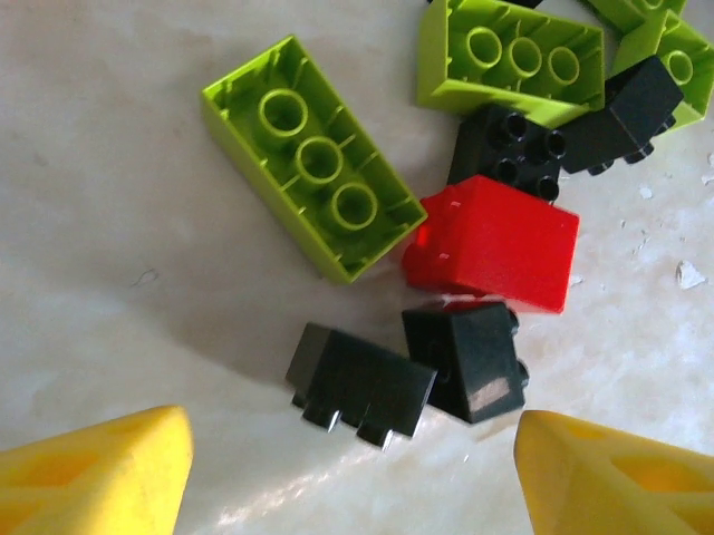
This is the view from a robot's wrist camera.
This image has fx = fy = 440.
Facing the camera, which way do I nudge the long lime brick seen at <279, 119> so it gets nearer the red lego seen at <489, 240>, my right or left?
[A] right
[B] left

B

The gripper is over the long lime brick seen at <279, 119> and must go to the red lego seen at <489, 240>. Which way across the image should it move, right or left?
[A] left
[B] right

B

